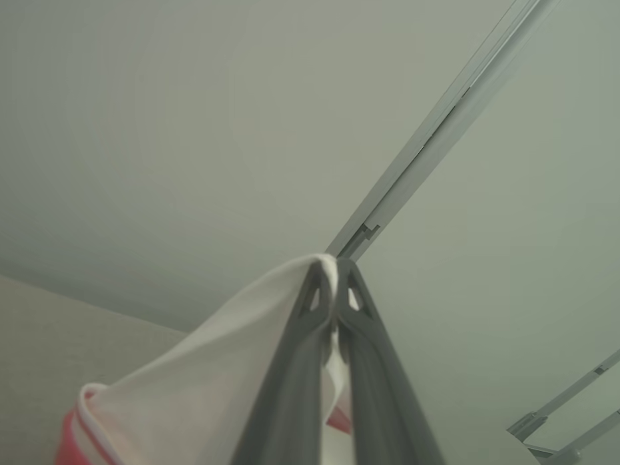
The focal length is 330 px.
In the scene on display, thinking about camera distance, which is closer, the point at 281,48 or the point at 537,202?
the point at 281,48

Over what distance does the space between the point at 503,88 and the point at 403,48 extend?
0.624ft

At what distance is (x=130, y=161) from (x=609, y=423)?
4.464 feet

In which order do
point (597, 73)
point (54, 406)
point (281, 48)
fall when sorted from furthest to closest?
point (597, 73)
point (281, 48)
point (54, 406)

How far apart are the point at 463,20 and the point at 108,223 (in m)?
0.596

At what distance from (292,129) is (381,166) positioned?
16.1cm

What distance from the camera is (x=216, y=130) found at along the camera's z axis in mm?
475

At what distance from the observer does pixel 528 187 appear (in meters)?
0.588

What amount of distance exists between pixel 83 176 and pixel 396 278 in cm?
54.4

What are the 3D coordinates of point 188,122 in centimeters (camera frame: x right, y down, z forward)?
(-16.3, -14.9, 46.3)

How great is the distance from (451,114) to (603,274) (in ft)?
1.968

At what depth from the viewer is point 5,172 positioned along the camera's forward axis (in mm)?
456

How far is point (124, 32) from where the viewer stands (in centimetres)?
40.0

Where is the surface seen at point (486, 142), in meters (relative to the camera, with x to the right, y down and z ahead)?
(0.308, -0.158, 0.544)

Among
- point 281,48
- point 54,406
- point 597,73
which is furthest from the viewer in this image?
point 597,73

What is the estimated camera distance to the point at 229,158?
0.497 meters

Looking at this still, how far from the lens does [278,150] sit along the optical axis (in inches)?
19.84

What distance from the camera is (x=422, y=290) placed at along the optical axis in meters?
0.669

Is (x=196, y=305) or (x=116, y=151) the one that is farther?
(x=196, y=305)

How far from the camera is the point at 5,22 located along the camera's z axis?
0.376m

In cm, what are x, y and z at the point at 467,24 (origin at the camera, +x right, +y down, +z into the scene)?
(22.5, -29.9, 45.0)

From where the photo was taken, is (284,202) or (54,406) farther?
(284,202)

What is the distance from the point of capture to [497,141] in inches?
21.45
